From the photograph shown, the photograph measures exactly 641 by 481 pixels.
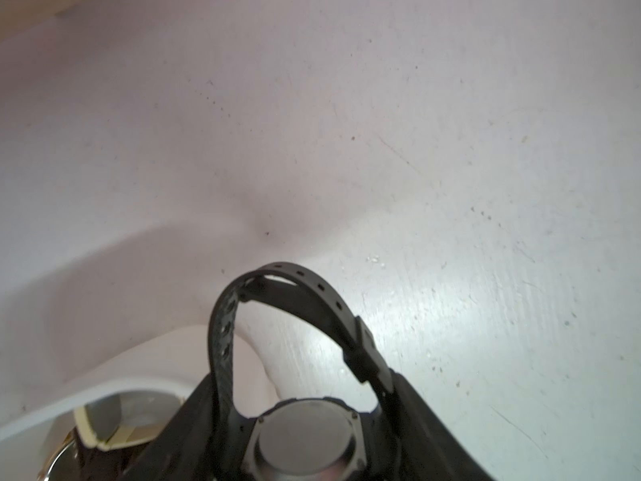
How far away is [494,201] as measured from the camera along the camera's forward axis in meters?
0.16

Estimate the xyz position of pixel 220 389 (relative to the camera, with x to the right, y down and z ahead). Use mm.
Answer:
(-32, 44, 84)

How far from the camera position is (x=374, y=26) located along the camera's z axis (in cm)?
13.8

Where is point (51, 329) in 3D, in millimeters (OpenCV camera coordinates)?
(-176, 54, 163)

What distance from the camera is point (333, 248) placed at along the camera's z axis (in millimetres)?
161

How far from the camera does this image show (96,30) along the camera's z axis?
5.10 inches

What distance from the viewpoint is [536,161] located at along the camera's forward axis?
15.7 centimetres

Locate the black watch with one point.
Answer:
[306, 445]

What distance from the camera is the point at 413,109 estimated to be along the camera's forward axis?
14.7 cm

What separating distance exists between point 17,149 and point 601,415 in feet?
1.31

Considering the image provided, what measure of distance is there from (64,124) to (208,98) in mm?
83

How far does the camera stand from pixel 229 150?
0.15 metres

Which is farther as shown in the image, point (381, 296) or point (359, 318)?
point (381, 296)

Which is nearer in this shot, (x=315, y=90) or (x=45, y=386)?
(x=315, y=90)

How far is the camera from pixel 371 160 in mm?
152

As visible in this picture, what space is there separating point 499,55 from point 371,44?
0.07 metres

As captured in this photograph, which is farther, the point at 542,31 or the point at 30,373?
the point at 30,373

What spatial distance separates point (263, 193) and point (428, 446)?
0.12 meters
